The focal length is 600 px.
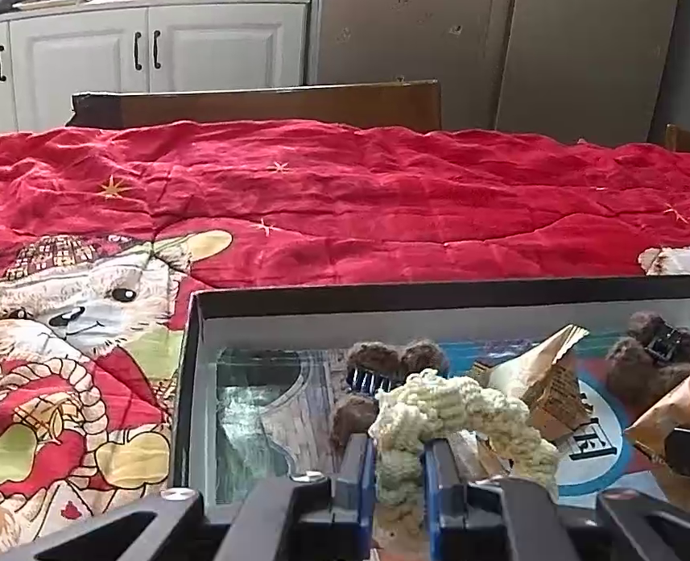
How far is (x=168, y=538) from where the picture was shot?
7.9cm

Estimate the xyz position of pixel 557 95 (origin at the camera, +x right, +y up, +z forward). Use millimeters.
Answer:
(525, 471, 1392)

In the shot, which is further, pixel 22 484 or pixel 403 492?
pixel 22 484

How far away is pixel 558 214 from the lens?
454 mm

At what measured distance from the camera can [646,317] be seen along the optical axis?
10.35 inches

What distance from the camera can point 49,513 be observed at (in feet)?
0.645

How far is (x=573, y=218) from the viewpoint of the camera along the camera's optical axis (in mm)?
448

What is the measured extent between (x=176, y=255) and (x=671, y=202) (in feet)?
1.405

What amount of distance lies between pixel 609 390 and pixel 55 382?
0.875 ft

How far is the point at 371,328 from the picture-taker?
28.2 cm

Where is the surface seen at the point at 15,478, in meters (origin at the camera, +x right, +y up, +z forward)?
(-0.138, -0.079, 0.212)

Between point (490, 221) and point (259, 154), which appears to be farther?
point (259, 154)

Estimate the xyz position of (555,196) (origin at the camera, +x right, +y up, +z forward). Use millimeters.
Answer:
(176, 72, 480)

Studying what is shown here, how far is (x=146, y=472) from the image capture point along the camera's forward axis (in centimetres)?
22.3

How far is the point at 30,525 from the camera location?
7.57 inches

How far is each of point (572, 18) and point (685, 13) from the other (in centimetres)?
37.4

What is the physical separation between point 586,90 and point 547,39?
0.175m

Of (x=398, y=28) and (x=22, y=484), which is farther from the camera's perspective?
(x=398, y=28)

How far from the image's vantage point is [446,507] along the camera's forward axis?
9.9 centimetres

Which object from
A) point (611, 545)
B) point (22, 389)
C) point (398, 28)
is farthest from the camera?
point (398, 28)

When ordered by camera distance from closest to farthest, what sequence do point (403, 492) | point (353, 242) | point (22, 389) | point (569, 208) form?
1. point (403, 492)
2. point (22, 389)
3. point (353, 242)
4. point (569, 208)

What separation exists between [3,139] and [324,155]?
12.28 inches

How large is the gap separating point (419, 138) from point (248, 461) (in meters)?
0.395
